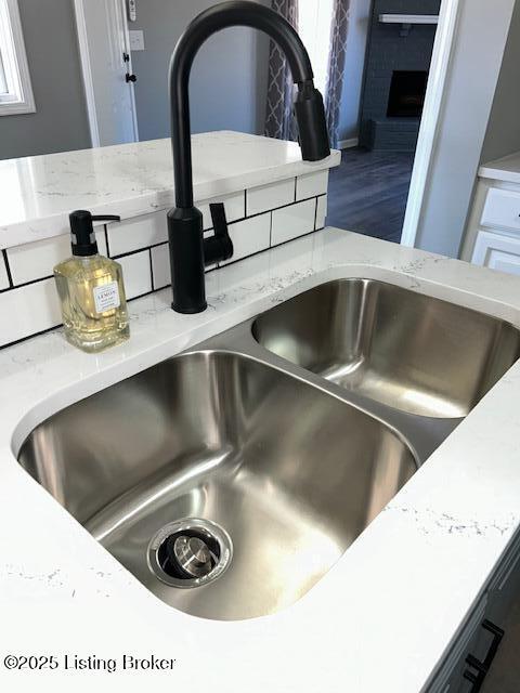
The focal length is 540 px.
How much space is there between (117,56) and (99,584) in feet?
10.4

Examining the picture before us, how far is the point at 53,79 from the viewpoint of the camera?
2.83m

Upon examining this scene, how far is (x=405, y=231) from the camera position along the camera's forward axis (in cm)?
220

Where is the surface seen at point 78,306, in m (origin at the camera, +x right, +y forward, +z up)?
(-0.24, 0.72, 0.05)

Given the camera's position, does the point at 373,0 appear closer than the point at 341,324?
No

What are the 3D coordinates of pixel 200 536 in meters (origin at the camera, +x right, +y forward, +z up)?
(-0.08, 0.74, -0.26)

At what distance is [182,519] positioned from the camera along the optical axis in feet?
2.49

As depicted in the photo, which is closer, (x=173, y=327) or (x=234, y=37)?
(x=173, y=327)

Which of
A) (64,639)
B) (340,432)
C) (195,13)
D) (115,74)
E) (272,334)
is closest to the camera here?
(64,639)

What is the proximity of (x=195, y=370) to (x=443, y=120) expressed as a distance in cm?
161

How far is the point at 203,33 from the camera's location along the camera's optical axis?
659mm

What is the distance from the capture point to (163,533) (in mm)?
737

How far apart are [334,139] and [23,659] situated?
6.05 m

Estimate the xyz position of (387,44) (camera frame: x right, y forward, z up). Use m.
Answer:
(1.41, 5.95, 3.34)

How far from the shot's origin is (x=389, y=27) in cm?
587

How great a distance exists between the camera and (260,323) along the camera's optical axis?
892 millimetres

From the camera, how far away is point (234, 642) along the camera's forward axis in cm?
39

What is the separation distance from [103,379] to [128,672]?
1.28ft

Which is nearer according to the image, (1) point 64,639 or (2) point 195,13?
(1) point 64,639

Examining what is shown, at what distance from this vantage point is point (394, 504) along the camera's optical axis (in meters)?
0.51

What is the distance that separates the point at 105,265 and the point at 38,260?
0.09 metres

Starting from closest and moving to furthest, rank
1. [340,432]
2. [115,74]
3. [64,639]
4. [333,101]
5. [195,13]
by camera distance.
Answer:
[64,639], [340,432], [115,74], [195,13], [333,101]

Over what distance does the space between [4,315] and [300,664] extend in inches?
22.2
